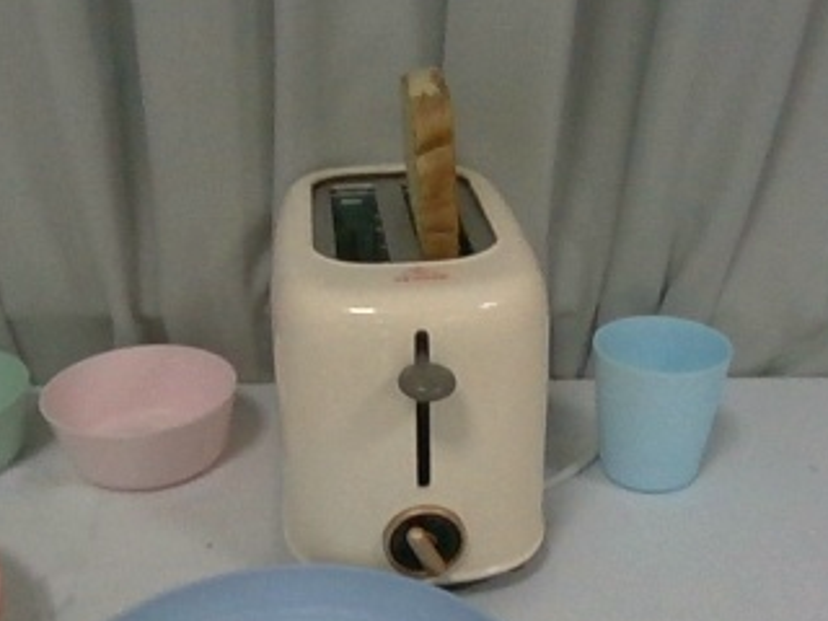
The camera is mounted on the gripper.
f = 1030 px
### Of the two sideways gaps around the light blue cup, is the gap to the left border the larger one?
yes

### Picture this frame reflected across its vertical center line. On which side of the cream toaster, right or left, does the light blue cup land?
left

